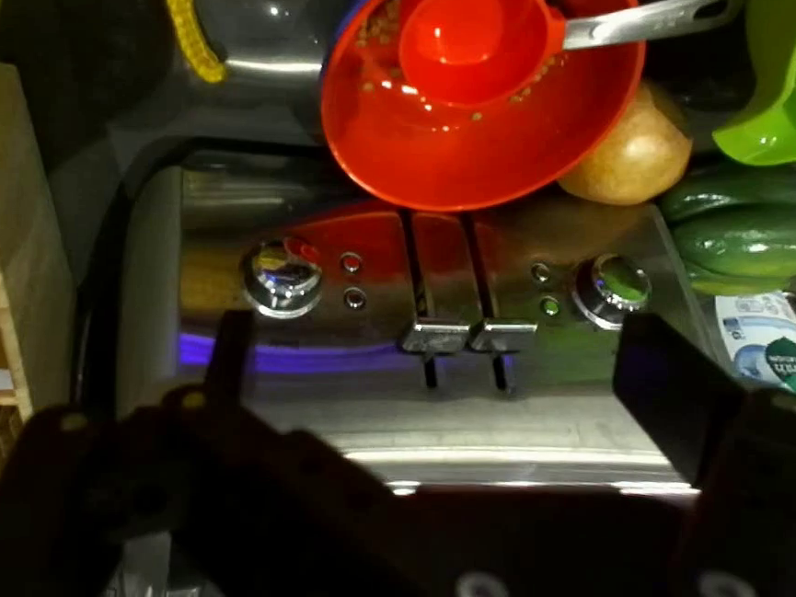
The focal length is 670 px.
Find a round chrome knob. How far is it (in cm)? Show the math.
Pixel: (282, 277)
Edge pixels: (278, 239), (287, 318)
Apparent span = √((287 − 278)² + (318 − 239)²) = 80 px
True span ≈ 3.5 cm
Depth = focal length × true span / apparent span = 670 × 3.5 / 80 = 29.3 cm
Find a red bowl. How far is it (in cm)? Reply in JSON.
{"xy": [462, 159], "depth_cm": 34.4}
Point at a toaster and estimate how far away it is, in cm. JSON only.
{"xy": [369, 399], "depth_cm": 28.4}
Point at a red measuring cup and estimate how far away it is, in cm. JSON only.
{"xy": [462, 36], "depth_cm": 30.3}
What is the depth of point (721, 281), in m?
0.387
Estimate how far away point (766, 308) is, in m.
0.457
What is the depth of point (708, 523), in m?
0.079
